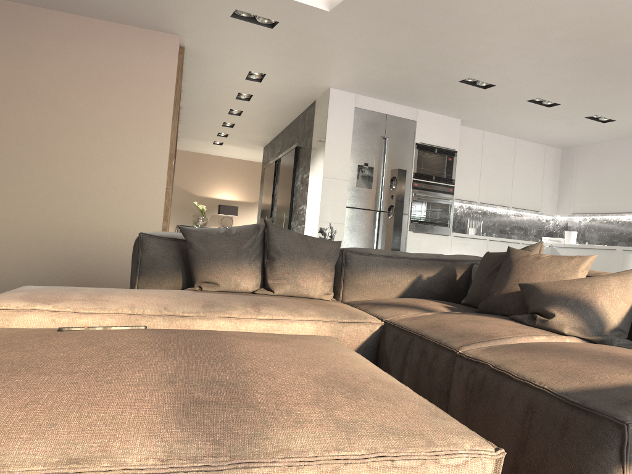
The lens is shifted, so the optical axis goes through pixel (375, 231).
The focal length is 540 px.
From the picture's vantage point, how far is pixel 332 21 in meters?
4.40

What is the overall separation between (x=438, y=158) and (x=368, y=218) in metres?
1.30

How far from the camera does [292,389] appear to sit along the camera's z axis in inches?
39.2

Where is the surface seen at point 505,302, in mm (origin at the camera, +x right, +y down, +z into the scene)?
(582, 316, 2432)

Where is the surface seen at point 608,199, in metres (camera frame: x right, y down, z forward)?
(3.28, -0.46, 7.64)

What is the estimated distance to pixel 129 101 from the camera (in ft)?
15.9

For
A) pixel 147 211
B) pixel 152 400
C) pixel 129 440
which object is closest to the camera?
pixel 129 440

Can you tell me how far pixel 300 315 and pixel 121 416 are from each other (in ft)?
4.79

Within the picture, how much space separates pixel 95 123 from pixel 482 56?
11.4 ft

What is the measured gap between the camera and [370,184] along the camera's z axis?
6.55 meters

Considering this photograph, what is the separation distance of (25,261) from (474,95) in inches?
184

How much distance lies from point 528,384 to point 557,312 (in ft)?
2.23

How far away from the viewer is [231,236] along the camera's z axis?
2.72 m

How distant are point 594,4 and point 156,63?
369 cm

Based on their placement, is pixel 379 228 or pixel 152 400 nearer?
pixel 152 400

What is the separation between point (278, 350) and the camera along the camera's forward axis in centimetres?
128

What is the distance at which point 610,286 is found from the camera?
2.06 metres

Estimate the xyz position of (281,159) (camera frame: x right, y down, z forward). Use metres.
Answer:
(-1.46, -1.12, 8.44)

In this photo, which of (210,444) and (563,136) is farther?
(563,136)

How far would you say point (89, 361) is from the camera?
1.02 metres

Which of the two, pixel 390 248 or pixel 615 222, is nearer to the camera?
pixel 390 248

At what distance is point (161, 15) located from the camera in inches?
179

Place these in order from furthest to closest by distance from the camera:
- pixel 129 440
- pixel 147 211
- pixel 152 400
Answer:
pixel 147 211
pixel 152 400
pixel 129 440
